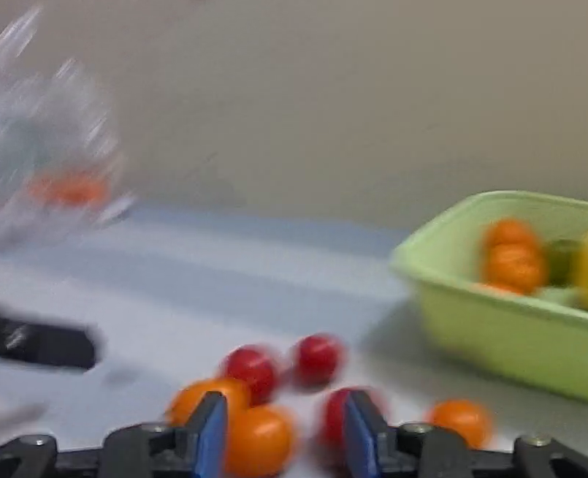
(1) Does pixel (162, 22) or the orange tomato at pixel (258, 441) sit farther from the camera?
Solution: Pixel (162, 22)
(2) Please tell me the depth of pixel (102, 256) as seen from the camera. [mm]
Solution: ~466 millimetres
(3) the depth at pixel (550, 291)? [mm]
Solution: ~339 millimetres
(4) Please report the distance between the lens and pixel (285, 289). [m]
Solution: ~0.381 metres
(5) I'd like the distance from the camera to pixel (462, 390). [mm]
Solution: ~263 millimetres
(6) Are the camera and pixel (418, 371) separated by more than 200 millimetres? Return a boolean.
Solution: True
